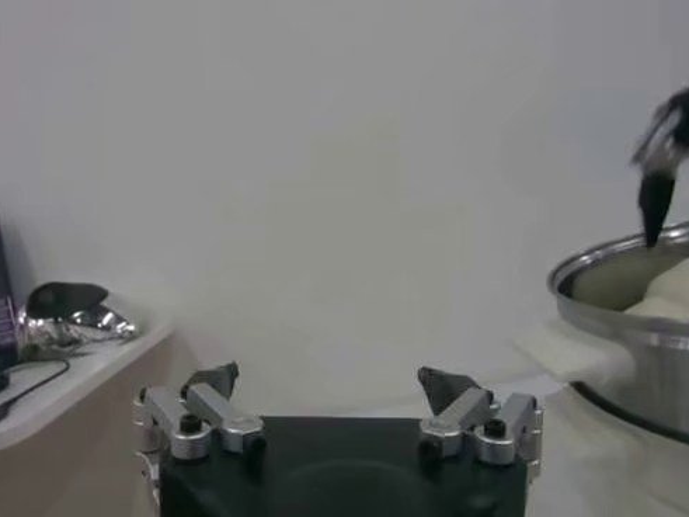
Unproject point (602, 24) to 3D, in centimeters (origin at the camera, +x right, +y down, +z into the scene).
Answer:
(33.5, -30.4, 62.1)

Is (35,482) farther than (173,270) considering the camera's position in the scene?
Yes

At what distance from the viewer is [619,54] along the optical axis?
2.054 ft

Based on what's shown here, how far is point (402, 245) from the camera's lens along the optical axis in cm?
69.3

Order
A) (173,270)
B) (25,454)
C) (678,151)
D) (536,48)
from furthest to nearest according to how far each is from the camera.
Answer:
(25,454) → (173,270) → (536,48) → (678,151)

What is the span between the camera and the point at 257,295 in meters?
0.72

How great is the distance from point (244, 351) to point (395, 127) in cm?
41.6

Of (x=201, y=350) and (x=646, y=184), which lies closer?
(x=646, y=184)

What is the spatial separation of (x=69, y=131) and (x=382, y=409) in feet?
2.17

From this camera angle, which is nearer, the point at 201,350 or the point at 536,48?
the point at 536,48

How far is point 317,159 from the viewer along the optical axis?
684 millimetres

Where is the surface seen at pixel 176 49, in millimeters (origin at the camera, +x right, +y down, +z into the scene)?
(-254, -313, 676)

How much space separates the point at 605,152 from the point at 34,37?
868mm

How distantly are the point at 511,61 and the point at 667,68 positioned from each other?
19.3cm

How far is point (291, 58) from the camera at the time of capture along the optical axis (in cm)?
66.6

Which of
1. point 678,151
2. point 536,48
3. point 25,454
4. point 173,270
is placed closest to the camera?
point 678,151

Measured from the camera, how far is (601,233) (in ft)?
2.19

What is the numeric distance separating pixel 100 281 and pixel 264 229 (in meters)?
0.29

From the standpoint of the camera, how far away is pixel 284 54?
2.183 ft

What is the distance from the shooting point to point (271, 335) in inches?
28.71

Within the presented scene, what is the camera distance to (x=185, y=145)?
0.70m

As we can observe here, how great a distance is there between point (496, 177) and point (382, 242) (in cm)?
18.4

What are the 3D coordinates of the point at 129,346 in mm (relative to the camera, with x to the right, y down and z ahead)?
(-307, 125, 638)
